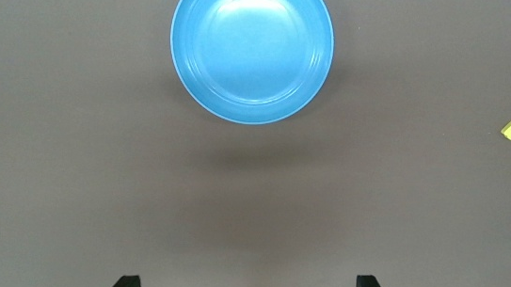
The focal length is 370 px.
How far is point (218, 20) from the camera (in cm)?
44.8
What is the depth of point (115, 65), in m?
0.468
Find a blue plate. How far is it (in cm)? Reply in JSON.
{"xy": [252, 33], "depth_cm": 45.5}
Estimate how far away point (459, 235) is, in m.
0.579
